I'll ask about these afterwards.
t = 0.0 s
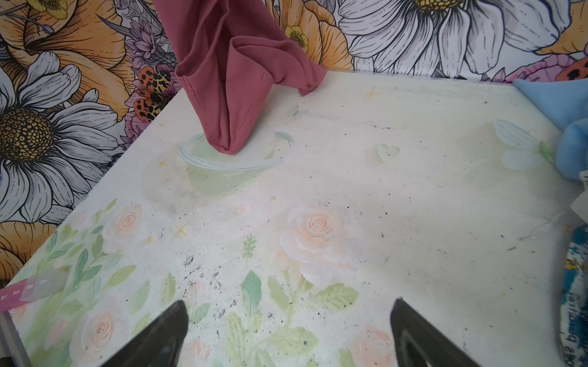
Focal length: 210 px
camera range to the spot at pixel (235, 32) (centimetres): 37.1
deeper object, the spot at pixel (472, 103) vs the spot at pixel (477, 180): spot at pixel (472, 103)
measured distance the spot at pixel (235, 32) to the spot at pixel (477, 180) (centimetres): 44.3
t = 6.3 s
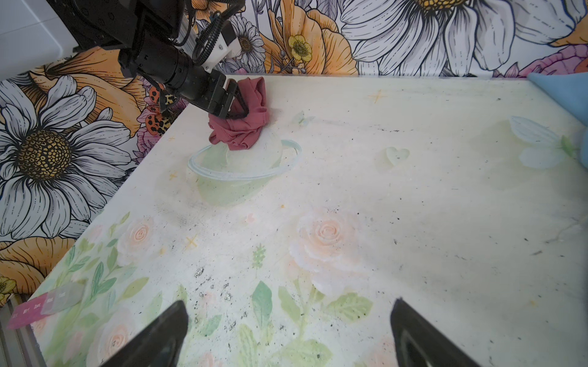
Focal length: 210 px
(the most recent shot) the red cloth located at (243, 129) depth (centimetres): 41.9
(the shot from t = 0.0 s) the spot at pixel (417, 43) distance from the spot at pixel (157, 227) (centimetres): 57.1
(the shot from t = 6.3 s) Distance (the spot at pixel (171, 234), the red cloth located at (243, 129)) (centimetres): 23.6
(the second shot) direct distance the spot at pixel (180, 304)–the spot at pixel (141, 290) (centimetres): 34.9
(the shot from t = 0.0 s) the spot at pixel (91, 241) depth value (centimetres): 41.2
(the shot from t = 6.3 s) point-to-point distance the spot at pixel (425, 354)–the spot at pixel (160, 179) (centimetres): 55.0
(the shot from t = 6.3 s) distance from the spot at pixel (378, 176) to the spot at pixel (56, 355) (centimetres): 60.5
